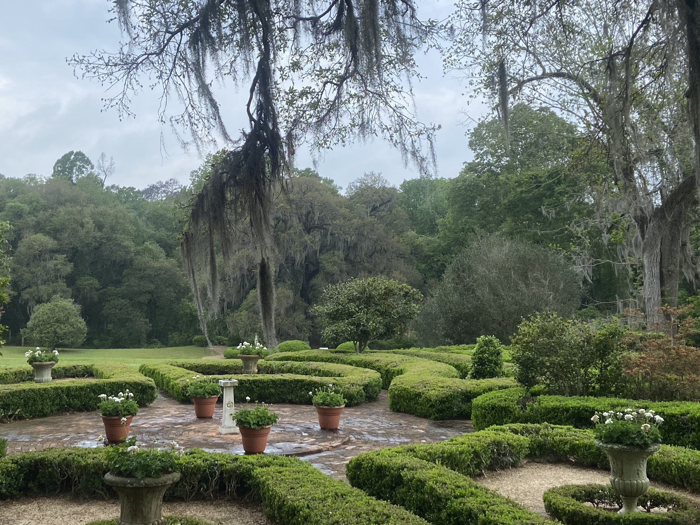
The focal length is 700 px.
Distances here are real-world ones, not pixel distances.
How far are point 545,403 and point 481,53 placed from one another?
388 inches

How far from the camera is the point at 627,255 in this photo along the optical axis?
1719 centimetres

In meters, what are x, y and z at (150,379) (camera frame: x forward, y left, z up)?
(12.89, 3.66, -2.12)

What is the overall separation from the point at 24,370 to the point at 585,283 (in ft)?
68.3

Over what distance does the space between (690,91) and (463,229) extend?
2644cm

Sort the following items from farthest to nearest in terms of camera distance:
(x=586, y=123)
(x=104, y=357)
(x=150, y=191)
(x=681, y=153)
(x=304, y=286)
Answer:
1. (x=150, y=191)
2. (x=304, y=286)
3. (x=104, y=357)
4. (x=586, y=123)
5. (x=681, y=153)

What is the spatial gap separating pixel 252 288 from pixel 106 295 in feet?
31.7

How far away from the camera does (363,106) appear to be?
621cm

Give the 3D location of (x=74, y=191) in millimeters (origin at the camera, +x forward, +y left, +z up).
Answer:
(36354, 14629, 3776)

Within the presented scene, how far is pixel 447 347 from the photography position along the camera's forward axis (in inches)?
792

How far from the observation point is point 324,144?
694cm

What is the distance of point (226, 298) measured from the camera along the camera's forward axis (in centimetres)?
1891

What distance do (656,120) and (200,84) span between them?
886 centimetres

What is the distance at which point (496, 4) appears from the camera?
286 inches

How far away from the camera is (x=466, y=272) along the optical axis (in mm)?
22877

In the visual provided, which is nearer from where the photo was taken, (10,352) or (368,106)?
(368,106)

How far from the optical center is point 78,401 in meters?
12.4

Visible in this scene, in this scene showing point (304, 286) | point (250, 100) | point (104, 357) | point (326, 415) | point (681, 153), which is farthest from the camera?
point (304, 286)

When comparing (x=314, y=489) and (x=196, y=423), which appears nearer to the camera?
(x=314, y=489)

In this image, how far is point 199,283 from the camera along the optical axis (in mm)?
8428

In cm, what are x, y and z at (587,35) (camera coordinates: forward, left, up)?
(1439, -484, 468)

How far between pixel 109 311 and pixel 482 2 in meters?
30.1

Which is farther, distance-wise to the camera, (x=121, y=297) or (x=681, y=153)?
(x=121, y=297)
